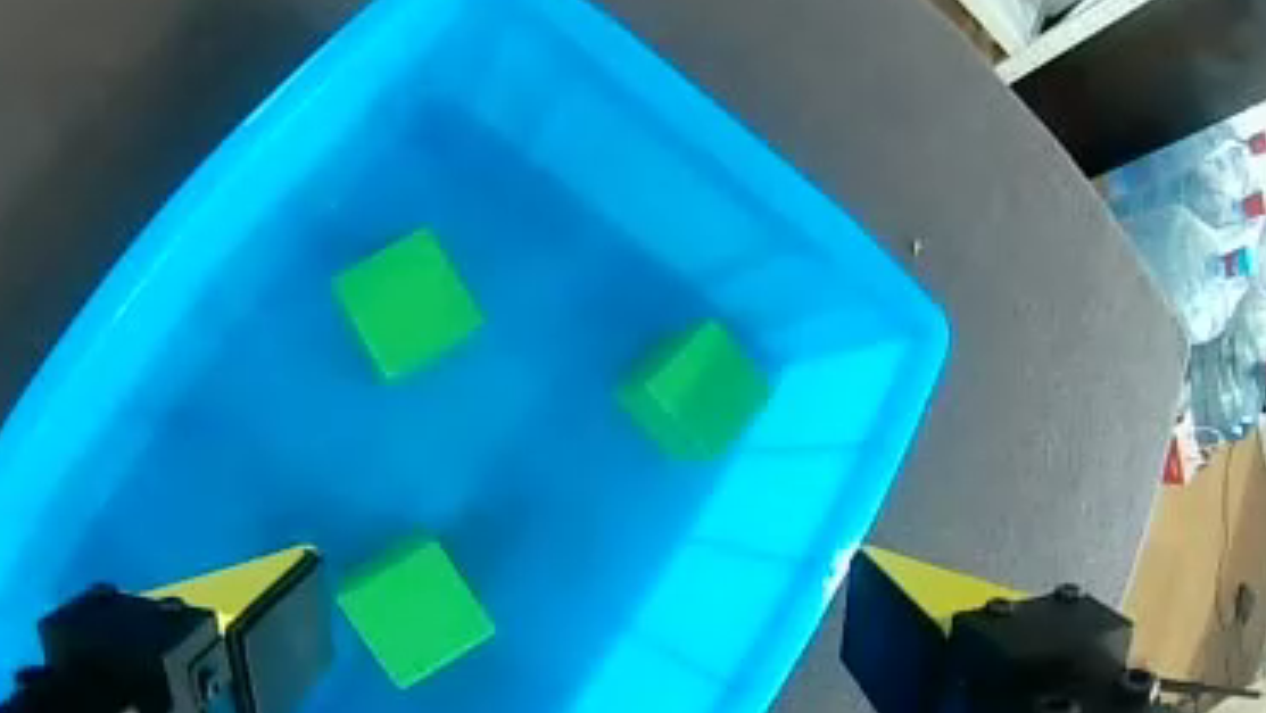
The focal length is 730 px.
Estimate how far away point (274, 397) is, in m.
0.185
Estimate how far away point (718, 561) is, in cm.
18.8
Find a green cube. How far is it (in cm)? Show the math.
Position in the image: (404, 298)
Opposite edges: (380, 254), (436, 355)
Apparent size = √((436 - 380)² + (355 - 254)²) = 115 px
Physical size ≈ 2.9 cm
Distance = focal length · physical size / apparent size = 730 · 2.9 / 115 = 18.4 cm
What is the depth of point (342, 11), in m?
0.220
